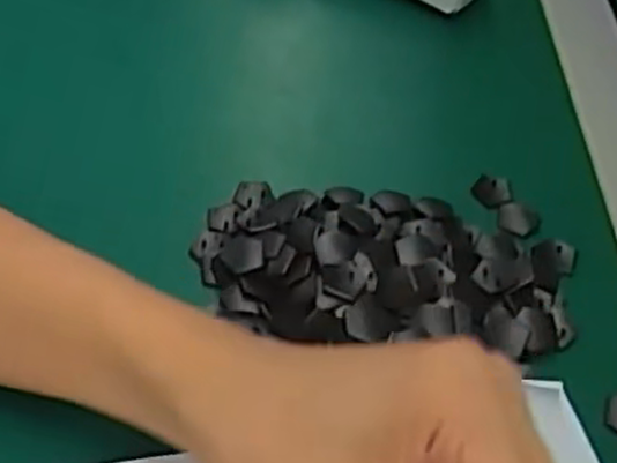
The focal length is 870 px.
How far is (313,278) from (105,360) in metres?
0.121

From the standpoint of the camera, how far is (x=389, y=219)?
1.305ft

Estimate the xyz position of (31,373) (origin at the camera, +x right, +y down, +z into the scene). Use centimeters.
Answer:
(-9.4, 4.8, 29.4)

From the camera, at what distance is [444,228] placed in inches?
15.72

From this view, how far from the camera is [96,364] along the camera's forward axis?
0.901 feet

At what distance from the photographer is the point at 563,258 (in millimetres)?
398

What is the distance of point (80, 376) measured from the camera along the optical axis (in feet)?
0.924

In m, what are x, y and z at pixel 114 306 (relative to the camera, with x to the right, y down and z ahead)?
(-0.062, 0.024, 0.276)

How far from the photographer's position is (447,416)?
0.221 meters

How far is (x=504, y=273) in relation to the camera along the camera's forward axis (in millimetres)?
378

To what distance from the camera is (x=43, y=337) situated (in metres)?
0.288

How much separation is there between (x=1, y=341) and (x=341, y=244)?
0.491ft

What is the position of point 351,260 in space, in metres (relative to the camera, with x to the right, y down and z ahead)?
(0.018, 0.012, 0.374)

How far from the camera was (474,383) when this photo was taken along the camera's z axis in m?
0.225
